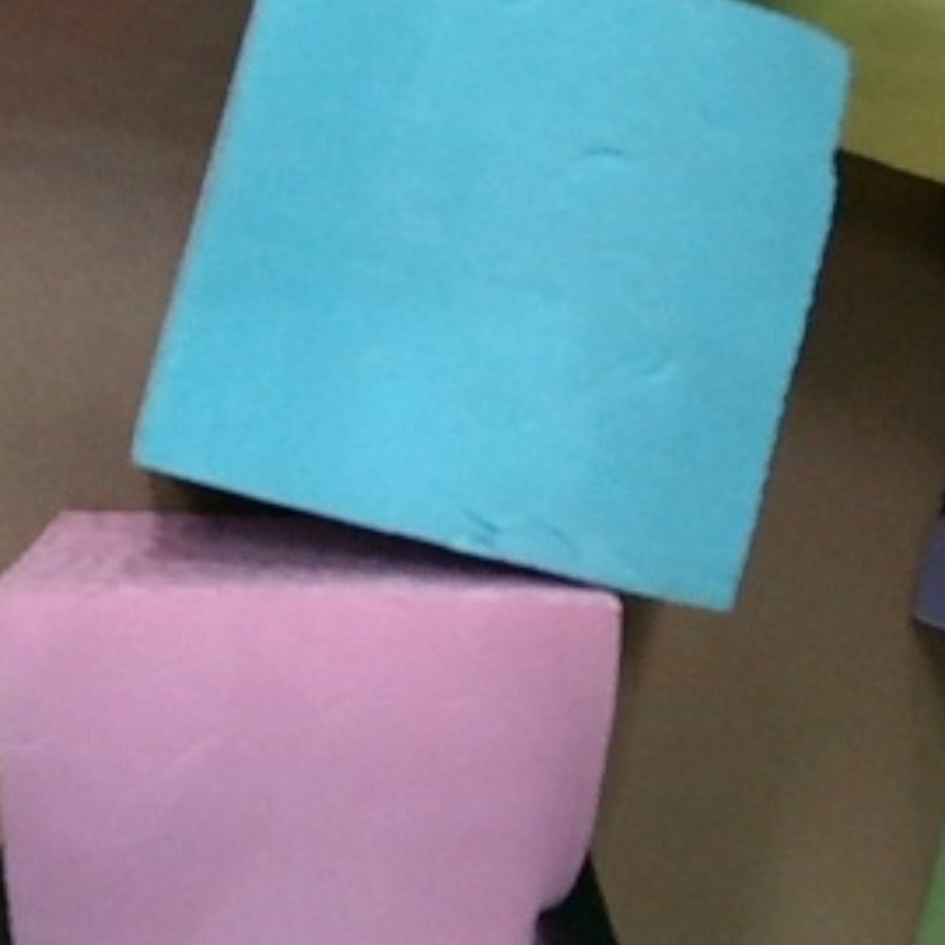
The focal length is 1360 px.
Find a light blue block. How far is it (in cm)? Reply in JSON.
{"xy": [505, 250], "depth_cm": 12.8}
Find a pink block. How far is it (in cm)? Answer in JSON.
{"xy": [306, 747], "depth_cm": 12.6}
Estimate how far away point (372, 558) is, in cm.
13.7
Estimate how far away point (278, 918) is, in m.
0.13
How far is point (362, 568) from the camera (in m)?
0.13
